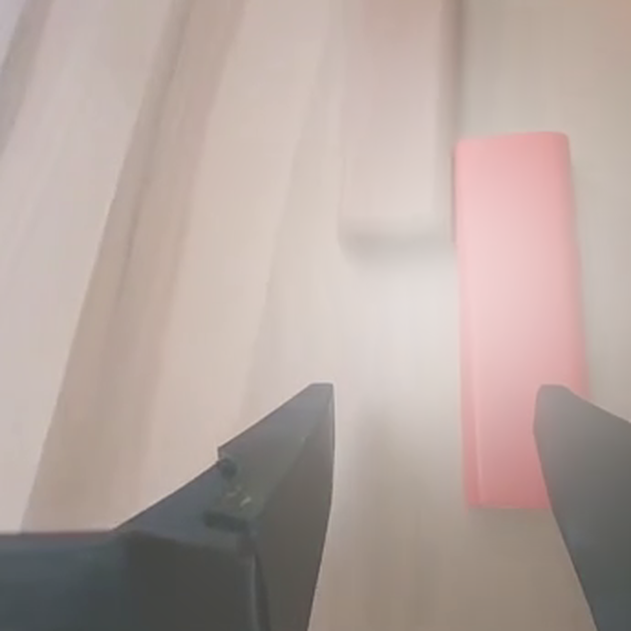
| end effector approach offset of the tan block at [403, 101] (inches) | 1.9 |
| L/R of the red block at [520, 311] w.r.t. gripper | right |
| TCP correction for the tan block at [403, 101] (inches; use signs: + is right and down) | [-0.2, -2.2] |
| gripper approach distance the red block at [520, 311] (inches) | 0.5 |
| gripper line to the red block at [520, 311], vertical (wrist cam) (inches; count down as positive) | -0.7 |
